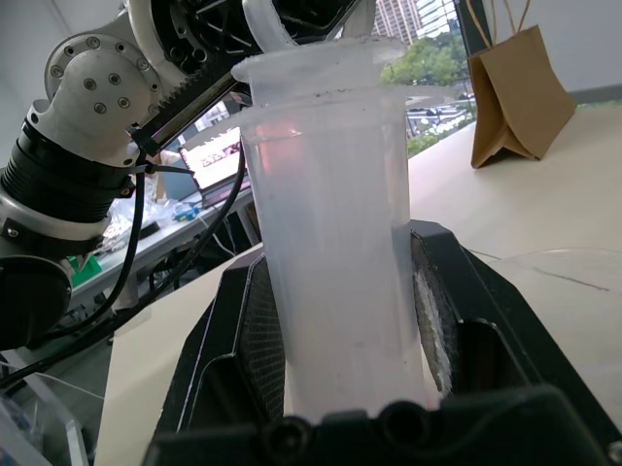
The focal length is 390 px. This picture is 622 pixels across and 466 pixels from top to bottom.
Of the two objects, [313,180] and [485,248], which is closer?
[313,180]

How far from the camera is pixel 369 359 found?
86mm

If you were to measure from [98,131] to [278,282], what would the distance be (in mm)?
159

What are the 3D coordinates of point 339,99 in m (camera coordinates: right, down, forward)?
(0.006, -0.025, 0.072)

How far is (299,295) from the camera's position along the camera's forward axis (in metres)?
0.083

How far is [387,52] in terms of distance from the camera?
75mm

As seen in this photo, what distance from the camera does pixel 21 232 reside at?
8.23 inches

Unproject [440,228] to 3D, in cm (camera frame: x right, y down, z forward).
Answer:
(3.0, -0.1, 8.4)

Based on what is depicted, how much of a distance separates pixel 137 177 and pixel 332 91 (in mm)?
203

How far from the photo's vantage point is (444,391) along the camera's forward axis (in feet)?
0.227

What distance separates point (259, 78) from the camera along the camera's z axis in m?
0.078

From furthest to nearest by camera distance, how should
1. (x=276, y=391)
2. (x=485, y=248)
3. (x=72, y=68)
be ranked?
(x=485, y=248), (x=72, y=68), (x=276, y=391)

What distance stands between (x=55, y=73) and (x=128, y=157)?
0.054m

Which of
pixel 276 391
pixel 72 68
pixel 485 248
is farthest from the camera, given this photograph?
pixel 485 248

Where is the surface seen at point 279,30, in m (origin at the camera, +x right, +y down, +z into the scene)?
(-0.005, -0.043, 0.080)

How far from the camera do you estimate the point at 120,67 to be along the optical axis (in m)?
0.179

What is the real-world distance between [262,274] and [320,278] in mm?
13

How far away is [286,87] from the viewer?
0.255 feet

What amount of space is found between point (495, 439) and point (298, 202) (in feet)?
0.167

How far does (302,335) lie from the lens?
0.085 m

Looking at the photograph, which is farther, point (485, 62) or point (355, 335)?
point (485, 62)

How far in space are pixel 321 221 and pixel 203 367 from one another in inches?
1.38
